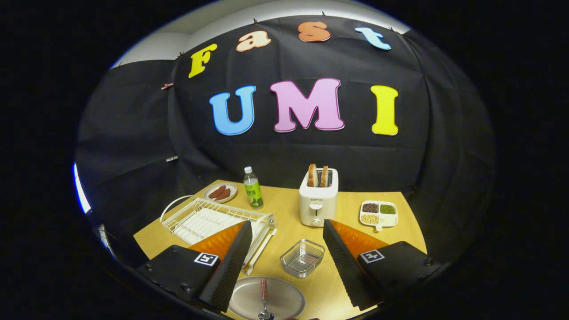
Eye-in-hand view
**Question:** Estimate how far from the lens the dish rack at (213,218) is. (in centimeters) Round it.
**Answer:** The dish rack at (213,218) sits about 51 centimeters away.

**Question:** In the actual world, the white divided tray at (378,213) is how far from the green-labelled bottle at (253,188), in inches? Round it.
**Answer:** It's about 19 inches.

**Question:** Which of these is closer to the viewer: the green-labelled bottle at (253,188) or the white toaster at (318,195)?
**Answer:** The white toaster, I think.

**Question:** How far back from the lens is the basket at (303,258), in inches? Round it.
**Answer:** Somewhere near 13 inches.

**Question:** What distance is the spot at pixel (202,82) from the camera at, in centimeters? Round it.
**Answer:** Roughly 69 centimeters from the viewpoint.

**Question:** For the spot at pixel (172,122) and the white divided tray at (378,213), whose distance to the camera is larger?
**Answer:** The spot at pixel (172,122) is further.

